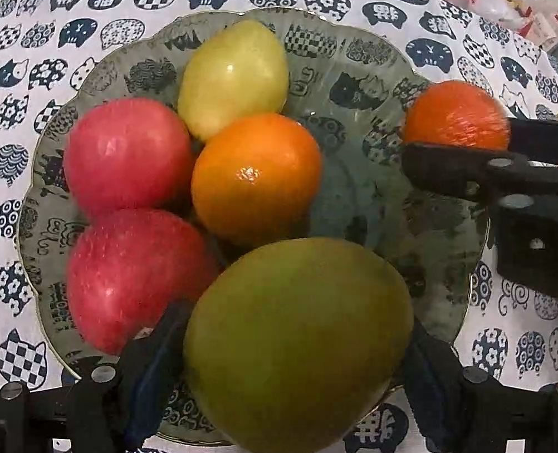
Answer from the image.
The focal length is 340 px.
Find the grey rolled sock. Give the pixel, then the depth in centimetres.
I can't answer that: there isn't a grey rolled sock in the photo.
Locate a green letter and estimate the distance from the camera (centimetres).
This photo doesn't show any green letter.
